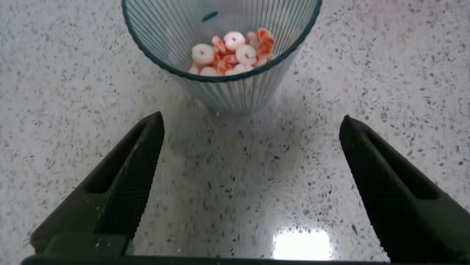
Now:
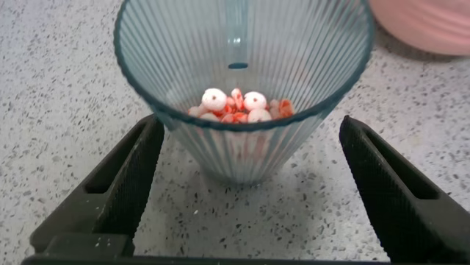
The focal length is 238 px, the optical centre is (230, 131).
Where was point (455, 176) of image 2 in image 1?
[431, 74]
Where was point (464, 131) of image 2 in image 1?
[449, 34]
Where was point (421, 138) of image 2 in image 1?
[409, 43]
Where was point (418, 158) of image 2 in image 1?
[402, 61]
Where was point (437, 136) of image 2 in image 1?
[423, 41]
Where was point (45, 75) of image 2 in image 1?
[68, 5]
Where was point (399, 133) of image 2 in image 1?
[390, 40]
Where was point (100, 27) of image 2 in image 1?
out of view
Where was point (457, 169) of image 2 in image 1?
[434, 69]
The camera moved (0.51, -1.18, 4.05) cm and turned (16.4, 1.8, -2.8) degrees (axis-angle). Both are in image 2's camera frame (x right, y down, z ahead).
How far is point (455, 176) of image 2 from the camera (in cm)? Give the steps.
In image 1: (431, 74)
Lens distortion: small
Without the rotation = (431, 74) rotated by (-16.4, -1.8, 2.8) degrees = (415, 153)
Disparity in x = 415 - 455 = -40 px
Pixels from centre = 415 - 230 = 185 px
Depth = (focal length * move right - pixels from centre * move ahead) / disparity = (238 * 0.51 - 185 * 4.05) / (-40) = (121.38 - 749.25) / (-40) = -627.87 / (-40) = 15.7 cm
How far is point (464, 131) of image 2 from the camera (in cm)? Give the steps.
In image 1: (449, 34)
Lens distortion: small
Without the rotation = (449, 34) rotated by (-16.4, -1.8, 2.8) degrees = (425, 118)
Disparity in x = 425 - 464 = -39 px
Pixels from centre = 425 - 230 = 195 px
Depth = (focal length * move right - pixels from centre * move ahead) / disparity = (238 * 0.51 - 195 * 4.05) / (-39) = (121.38 - 789.75) / (-39) = -668.37 / (-39) = 17.1 cm
